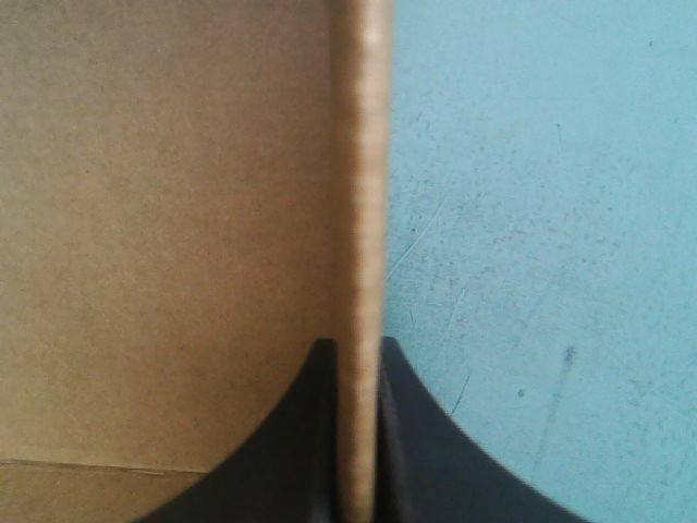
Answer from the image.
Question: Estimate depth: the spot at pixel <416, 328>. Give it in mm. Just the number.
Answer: 329

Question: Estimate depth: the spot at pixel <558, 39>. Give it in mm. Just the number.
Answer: 360

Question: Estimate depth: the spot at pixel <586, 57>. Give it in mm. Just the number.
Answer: 357

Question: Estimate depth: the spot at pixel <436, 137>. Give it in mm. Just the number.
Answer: 351

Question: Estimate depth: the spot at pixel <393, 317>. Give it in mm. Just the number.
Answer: 330

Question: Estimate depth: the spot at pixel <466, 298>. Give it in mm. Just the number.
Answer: 332

